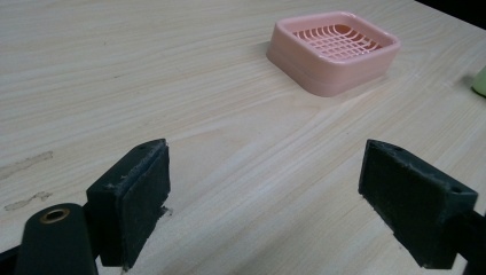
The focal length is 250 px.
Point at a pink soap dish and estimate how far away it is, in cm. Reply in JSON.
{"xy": [331, 49], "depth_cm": 25.7}
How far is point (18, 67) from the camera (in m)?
0.19
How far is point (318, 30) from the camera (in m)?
0.28
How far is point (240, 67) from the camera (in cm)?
23.7
